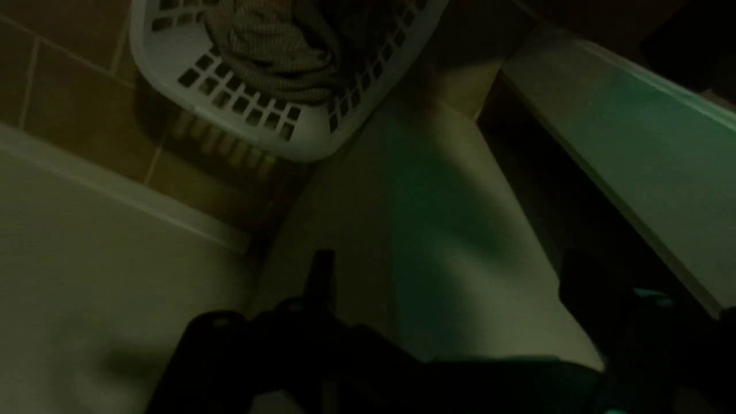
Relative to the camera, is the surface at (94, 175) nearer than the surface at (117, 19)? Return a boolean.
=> False
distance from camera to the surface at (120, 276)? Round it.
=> About 39 inches
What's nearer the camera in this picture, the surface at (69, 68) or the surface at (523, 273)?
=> The surface at (523, 273)
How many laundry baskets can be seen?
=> There is one laundry basket in view.
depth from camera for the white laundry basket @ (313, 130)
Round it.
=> About 34 inches
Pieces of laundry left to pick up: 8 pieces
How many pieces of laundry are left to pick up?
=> There are 8 pieces of laundry left to pick up.
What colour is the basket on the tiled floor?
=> White
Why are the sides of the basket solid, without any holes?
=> The sides aren't solid; they have rows of holes in them.
